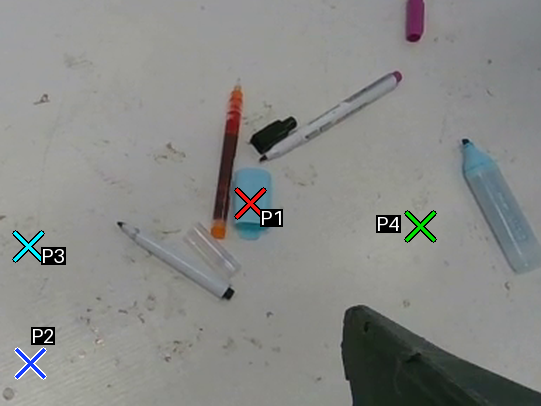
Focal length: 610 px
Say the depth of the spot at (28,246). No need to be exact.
Close to 14 inches.
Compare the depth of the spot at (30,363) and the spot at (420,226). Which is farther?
The spot at (420,226) is deeper.
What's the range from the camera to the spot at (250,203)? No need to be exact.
Looks like 16 inches.
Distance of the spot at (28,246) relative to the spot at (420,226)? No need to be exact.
Approximately 10 inches.
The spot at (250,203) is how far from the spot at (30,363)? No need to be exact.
I get 7 inches.
